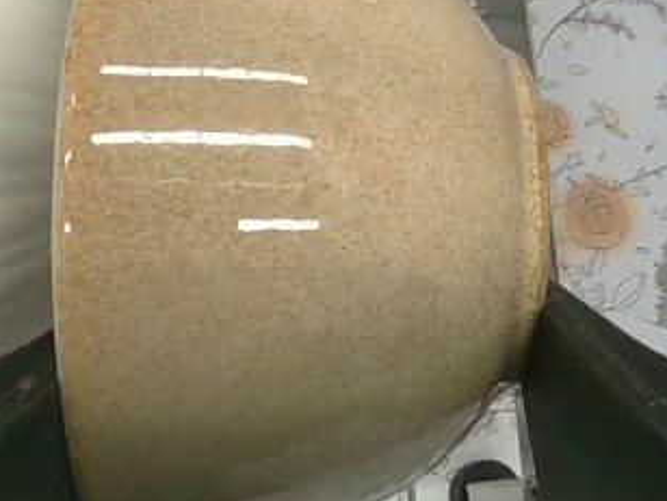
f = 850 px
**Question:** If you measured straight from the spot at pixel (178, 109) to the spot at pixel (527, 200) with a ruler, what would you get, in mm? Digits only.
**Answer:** 52

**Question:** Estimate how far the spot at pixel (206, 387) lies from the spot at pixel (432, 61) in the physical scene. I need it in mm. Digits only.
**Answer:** 52

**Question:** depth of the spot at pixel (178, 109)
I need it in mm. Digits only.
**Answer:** 99

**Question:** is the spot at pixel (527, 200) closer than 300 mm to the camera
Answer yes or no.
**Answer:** Yes.

